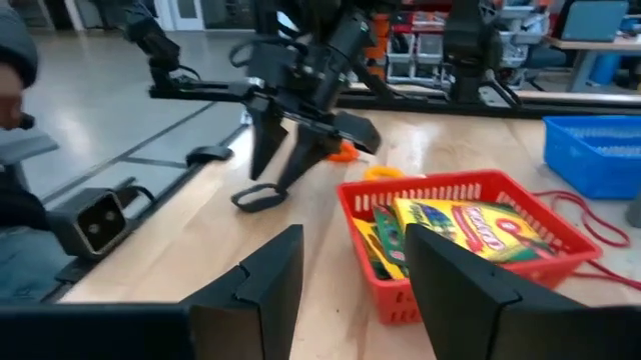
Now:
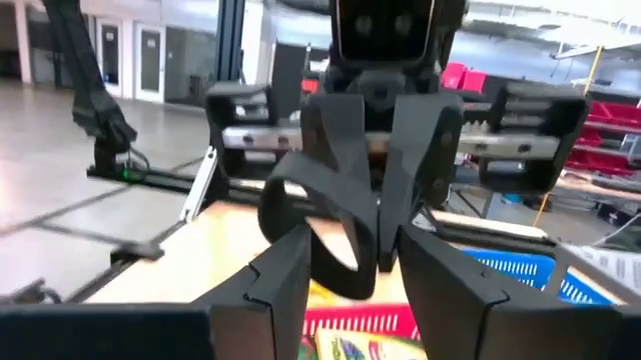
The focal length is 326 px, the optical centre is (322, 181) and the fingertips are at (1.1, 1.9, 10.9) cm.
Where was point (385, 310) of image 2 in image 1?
[465, 179]
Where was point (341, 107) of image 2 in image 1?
out of view
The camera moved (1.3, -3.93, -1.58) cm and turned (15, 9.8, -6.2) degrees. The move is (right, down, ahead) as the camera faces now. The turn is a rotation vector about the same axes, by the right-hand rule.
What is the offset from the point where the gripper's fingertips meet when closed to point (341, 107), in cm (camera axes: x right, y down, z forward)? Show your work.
Match in image 1: out of view, so can't triangulate
Depth by eye: about 15.0 cm
Right of the camera = (x - centre x) * depth / focal length = (341 - 322) * 15.0 / 326 = 0.9 cm
Down from the camera = (y - centre y) * depth / focal length = (107 - 181) * 15.0 / 326 = -3.4 cm
Offset = (right, down, depth) - fingertips = (0.9, -3.4, 15.0) - (1.1, 1.9, 10.9) = (-0.2, -5.3, 4.1) cm
Is that point where the fingertips would close? no
